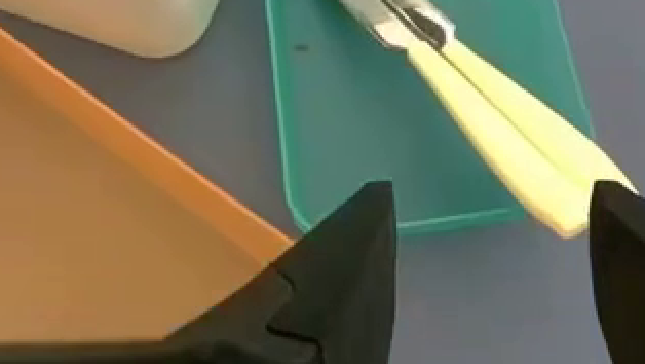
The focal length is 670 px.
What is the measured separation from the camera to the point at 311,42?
0.345 m

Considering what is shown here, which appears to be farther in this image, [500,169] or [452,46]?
[452,46]

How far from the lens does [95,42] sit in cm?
34.3

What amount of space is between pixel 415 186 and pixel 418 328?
0.218 feet

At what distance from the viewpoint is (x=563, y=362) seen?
1.002ft

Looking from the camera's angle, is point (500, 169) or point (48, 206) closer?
point (500, 169)

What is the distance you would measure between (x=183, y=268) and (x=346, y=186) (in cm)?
8.1

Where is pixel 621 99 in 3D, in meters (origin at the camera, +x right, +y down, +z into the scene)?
(0.163, -0.044, 0.343)

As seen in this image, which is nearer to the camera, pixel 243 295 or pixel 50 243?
pixel 243 295

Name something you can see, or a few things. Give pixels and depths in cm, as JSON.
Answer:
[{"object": "green tray", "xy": [354, 118], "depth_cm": 33.4}]

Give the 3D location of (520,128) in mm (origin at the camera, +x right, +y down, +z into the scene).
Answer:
(79, -21, 257)

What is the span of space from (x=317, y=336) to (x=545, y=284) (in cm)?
27.4

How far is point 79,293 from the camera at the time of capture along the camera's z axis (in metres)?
0.308

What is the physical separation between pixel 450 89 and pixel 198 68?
13.2cm

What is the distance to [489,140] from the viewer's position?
259 millimetres

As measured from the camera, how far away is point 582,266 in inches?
12.51

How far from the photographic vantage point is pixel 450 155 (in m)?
0.331

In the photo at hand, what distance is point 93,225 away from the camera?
316 mm
